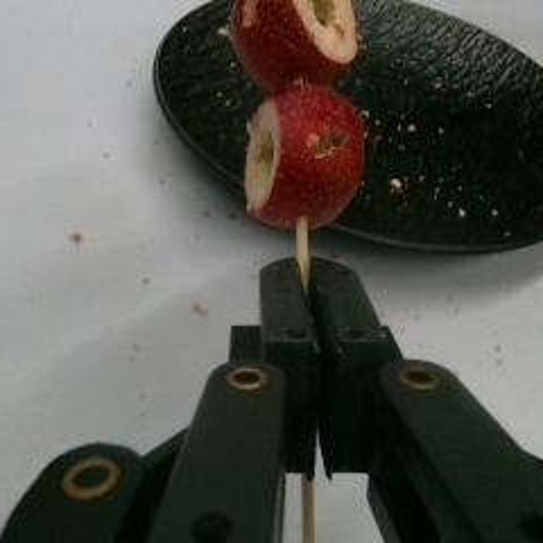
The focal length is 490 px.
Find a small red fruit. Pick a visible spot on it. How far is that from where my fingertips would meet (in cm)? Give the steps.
Where the fingertips would meet: pixel (295, 304), depth ≈ 11.4 cm
Small red fruit: pixel (304, 127), depth ≈ 8.4 cm
Forward = object depth - fingertip depth = 8.4 - 11.4 = -3.0 cm
Right of the fingertips ≈ -0.1 cm
Down from the fingertips ≈ -3.2 cm
Distance = √(forward² + right² + down²) = √((-3.0)² + (-0.1)² + (-3.2)²) = 4.4 cm
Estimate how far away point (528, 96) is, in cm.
25.5
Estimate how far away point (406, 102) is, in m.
0.25
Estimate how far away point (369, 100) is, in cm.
24.8
